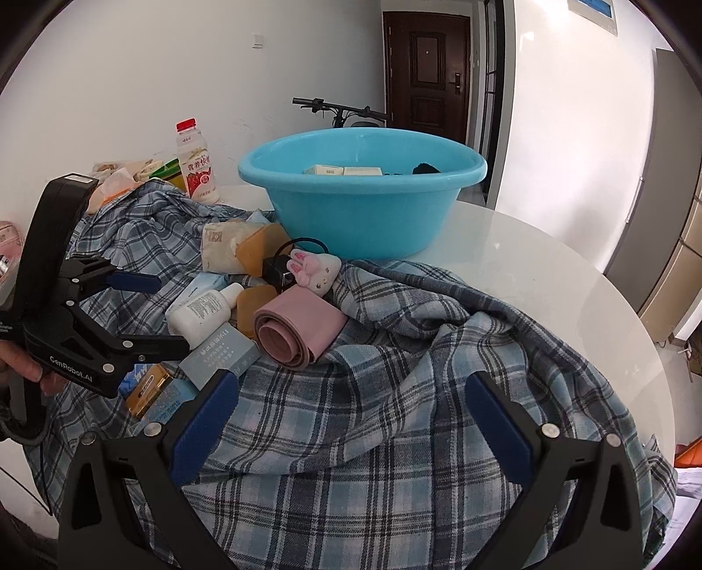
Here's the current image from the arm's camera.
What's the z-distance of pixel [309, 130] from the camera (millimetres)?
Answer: 1615
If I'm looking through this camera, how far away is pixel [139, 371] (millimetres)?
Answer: 187
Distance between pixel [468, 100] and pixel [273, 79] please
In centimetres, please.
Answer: 308.8
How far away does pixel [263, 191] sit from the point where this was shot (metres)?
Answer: 0.508
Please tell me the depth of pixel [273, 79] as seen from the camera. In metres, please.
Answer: 1.090
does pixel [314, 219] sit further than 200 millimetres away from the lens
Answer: yep
